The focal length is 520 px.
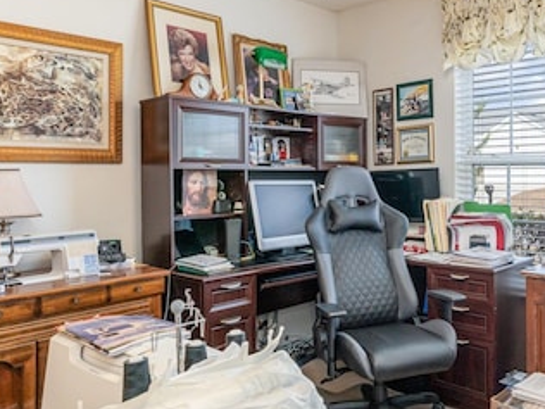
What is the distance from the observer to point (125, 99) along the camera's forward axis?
323 centimetres

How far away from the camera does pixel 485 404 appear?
2695 millimetres

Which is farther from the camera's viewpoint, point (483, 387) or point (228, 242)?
point (228, 242)

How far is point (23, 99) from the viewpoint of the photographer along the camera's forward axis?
2904mm

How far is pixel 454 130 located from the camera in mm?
3382

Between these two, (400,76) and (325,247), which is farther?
(400,76)

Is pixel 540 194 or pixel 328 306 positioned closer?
pixel 328 306

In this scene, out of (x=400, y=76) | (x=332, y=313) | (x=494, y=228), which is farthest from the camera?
(x=400, y=76)

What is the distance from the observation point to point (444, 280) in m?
2.87

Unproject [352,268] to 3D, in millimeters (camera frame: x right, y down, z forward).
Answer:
(443, 339, 2802)

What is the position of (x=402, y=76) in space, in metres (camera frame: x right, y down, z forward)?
(0.96, -0.94, 3.69)

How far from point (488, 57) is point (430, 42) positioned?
51 cm

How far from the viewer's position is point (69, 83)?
3.03 m

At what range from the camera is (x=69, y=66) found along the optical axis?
9.92 ft

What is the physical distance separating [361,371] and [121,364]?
54.2 inches

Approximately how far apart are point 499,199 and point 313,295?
4.61 ft

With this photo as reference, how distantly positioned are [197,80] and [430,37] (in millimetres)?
1622

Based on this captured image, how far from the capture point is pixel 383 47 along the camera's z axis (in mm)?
3812

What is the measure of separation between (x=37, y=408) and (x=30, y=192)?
1.05 meters

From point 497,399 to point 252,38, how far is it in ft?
8.92

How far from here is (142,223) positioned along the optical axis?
3.29 metres

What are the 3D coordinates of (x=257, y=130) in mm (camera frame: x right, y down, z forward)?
(-75, -503, 3582)

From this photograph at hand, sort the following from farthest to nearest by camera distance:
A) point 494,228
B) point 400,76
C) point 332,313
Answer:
point 400,76, point 494,228, point 332,313
